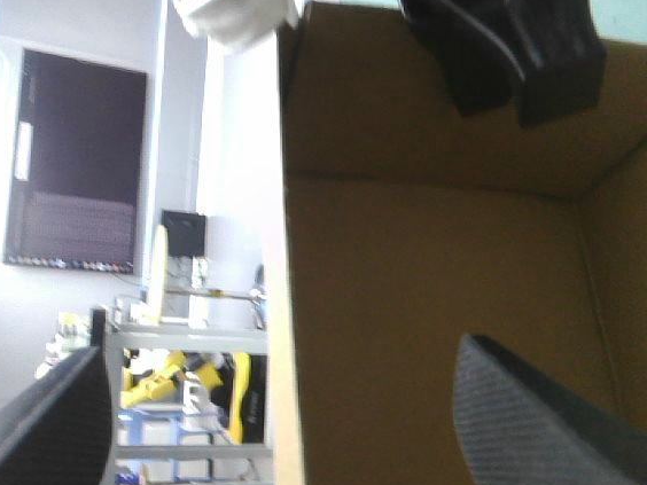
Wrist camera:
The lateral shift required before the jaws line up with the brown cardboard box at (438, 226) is 8.8cm to the right.
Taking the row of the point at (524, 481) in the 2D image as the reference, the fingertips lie above it.
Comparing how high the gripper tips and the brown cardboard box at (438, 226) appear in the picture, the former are lower.
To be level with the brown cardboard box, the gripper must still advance 18.7cm.
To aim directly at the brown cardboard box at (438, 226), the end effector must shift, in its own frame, down.
